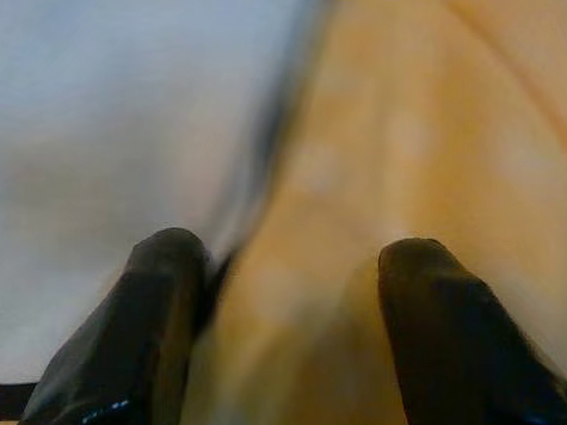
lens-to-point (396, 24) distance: 12.3cm
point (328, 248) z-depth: 10.8cm
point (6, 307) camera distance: 9.8cm
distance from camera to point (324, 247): 10.8cm
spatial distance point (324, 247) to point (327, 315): 1.5cm
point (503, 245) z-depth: 11.0cm
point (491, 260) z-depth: 10.9cm
